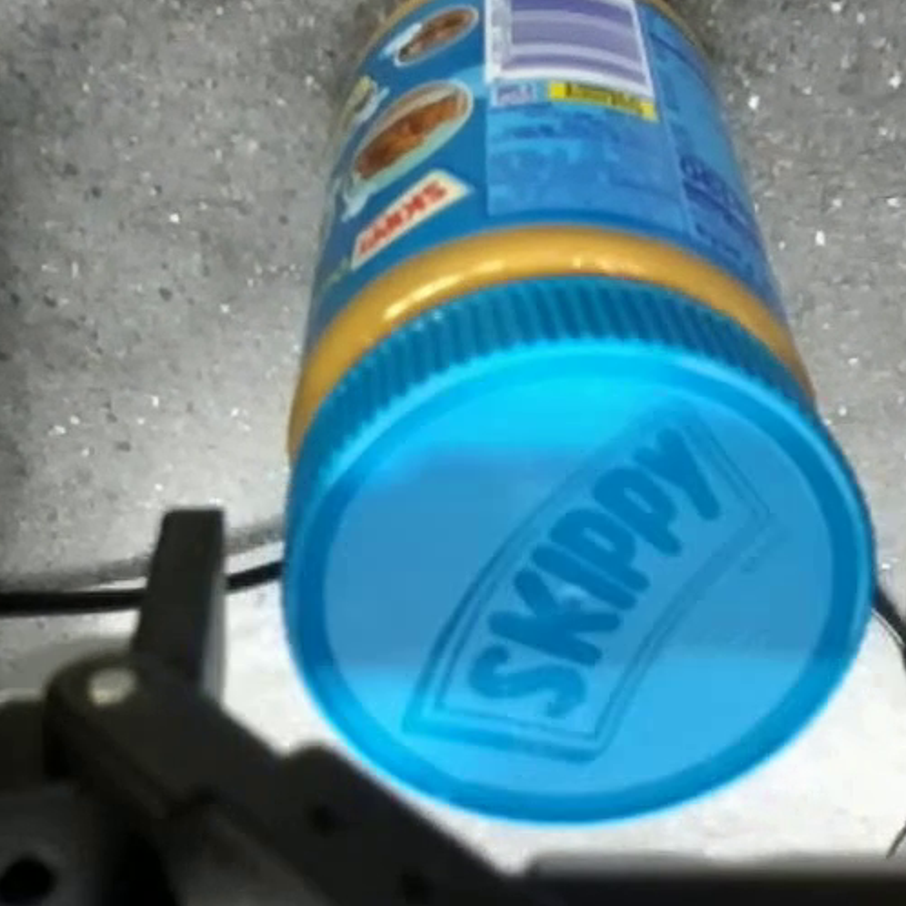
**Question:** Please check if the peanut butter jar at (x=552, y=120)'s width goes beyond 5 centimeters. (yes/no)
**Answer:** Yes

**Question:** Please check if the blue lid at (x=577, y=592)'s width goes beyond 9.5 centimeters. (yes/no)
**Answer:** No

